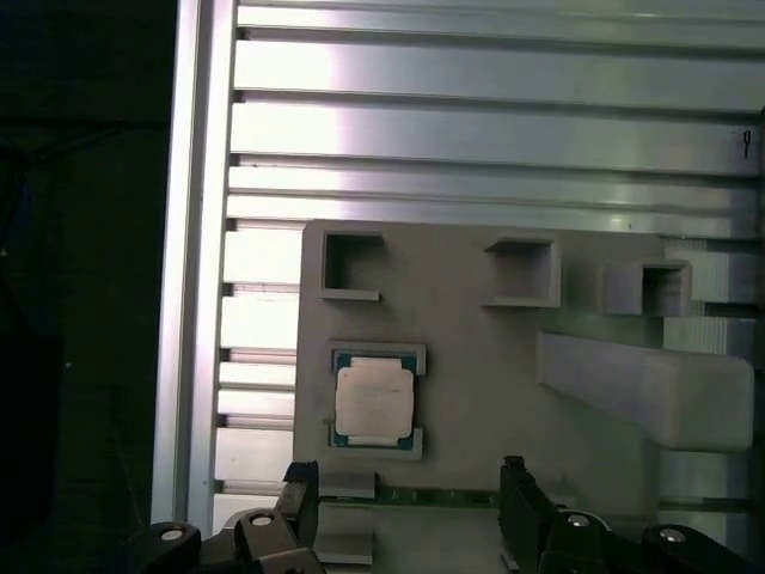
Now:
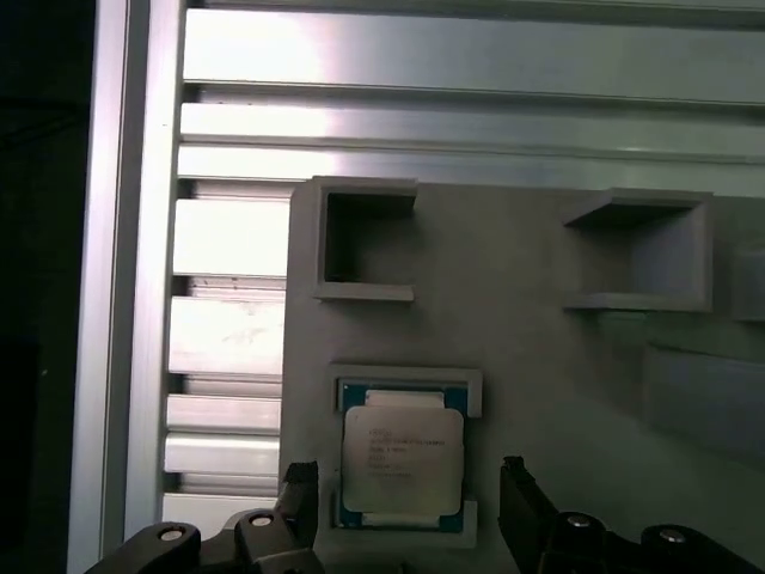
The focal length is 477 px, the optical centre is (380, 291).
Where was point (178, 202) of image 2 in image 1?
[227, 234]
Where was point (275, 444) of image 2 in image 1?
[292, 395]
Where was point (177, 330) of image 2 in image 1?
[226, 319]
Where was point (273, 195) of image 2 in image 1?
[291, 228]
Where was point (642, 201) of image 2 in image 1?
[519, 239]
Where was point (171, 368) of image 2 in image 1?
[222, 345]
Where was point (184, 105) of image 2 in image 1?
[231, 168]
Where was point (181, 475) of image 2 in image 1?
[228, 416]
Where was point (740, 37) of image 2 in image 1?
[604, 124]
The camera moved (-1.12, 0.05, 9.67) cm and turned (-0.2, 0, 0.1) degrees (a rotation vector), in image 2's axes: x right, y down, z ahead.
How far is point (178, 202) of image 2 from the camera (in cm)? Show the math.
In image 1: (227, 234)
Lens distortion: small
Corrected for the turn = (227, 234) rotated by (0.2, 0, -0.1) degrees = (227, 233)
Disparity in x = 227 − 178 = 49 px
Pixels from centre = 227 − 380 = -153 px
Depth = (focal length × move right − pixels from centre × move ahead) ÷ disparity = (477 × (-1.12) − (-153) × 9.67) ÷ 49 = (-534.24 − (-1479.51)) ÷ 49 = 945.27 ÷ 49 = 19.3 cm
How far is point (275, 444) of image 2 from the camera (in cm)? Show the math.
In image 1: (292, 395)
Lens distortion: small
Corrected for the turn = (292, 395) rotated by (0.2, 0, -0.1) degrees = (292, 393)
Disparity in y = 393 − 444 = -51 px
Pixels from centre = 393 − 291 = 102 px
Depth = (focal length × move down − pixels from centre × move ahead) ÷ disparity = (477 × 0.05 − 102 × 9.67) ÷ (-51) = (23.85 − 986.34) ÷ (-51) = -962.49 ÷ (-51) = 18.9 cm
